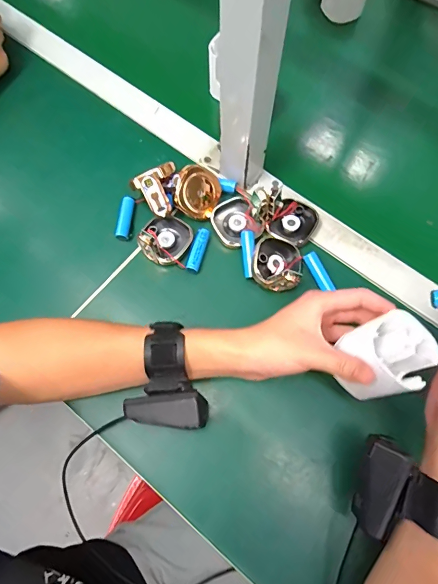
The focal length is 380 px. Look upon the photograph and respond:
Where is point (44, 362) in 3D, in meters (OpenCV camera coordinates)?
(-0.147, 0.059, 0.318)

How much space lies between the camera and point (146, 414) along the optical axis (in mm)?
327

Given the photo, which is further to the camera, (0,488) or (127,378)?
(0,488)

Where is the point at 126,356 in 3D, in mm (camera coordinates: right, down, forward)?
(-83, 58, 338)

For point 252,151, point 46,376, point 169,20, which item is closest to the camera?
point 46,376

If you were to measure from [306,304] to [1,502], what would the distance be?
1.109 meters

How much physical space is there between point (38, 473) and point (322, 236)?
106.6 centimetres

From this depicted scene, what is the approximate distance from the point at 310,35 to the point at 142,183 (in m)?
0.394

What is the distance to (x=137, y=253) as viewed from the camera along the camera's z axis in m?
0.424

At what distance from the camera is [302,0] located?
0.551 m

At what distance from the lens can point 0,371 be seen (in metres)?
0.308

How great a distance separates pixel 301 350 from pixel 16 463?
106.6 cm

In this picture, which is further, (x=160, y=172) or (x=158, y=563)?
(x=158, y=563)

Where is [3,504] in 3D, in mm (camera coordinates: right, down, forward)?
(-582, 574, 1024)

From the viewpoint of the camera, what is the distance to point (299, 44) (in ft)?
1.915

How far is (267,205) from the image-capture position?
401 millimetres

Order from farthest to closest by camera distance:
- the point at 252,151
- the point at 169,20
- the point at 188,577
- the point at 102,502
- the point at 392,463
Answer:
the point at 102,502, the point at 169,20, the point at 188,577, the point at 252,151, the point at 392,463

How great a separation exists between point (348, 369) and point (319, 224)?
0.653ft

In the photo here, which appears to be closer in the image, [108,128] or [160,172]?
[160,172]

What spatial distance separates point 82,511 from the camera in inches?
39.25

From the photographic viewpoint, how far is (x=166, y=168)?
1.322ft

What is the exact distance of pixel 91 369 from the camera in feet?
1.083

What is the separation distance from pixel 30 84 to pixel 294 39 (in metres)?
0.390
